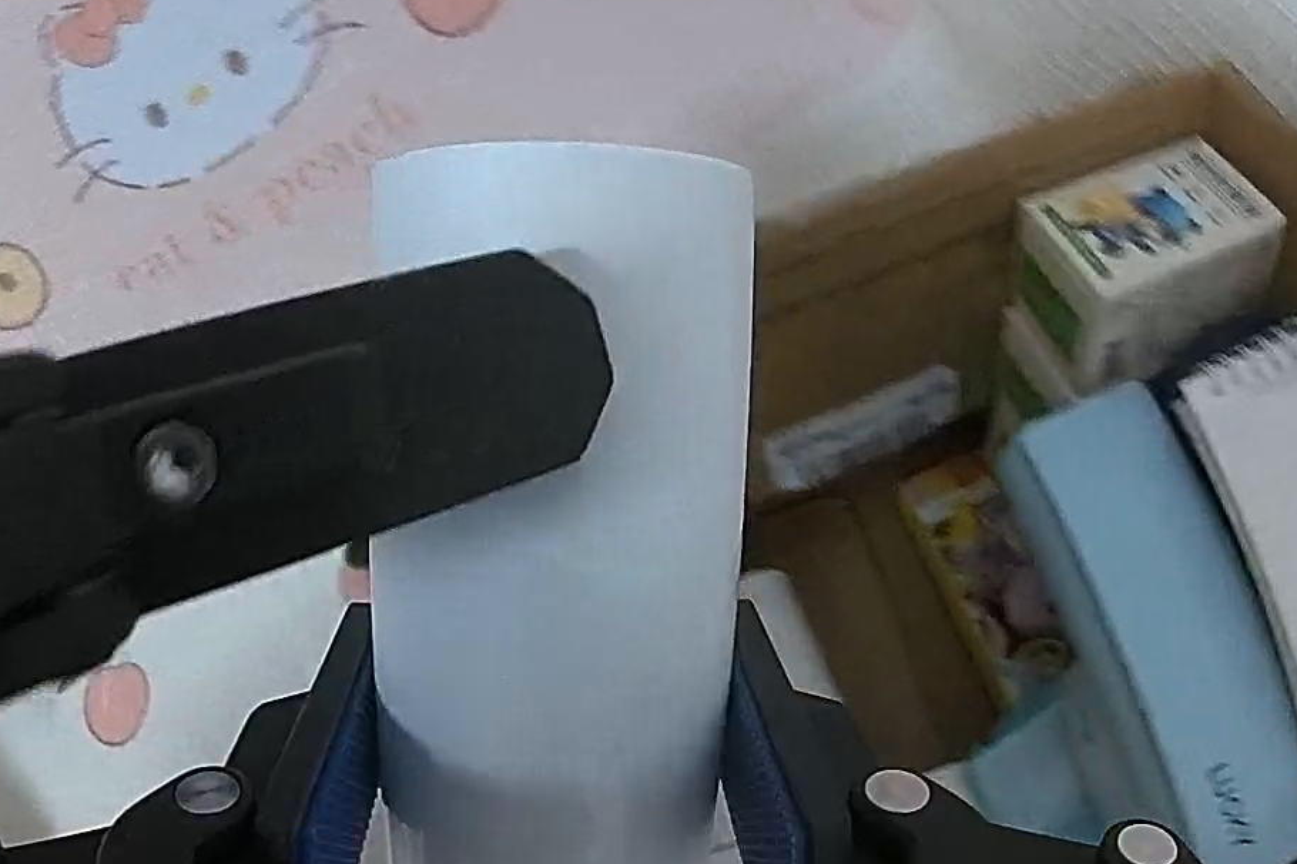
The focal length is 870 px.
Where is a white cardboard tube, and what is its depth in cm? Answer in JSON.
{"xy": [553, 625], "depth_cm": 8.7}
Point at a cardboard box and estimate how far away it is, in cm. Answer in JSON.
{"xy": [918, 302], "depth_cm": 28.0}
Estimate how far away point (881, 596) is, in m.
0.337
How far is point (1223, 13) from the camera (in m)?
0.205
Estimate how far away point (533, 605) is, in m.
0.087
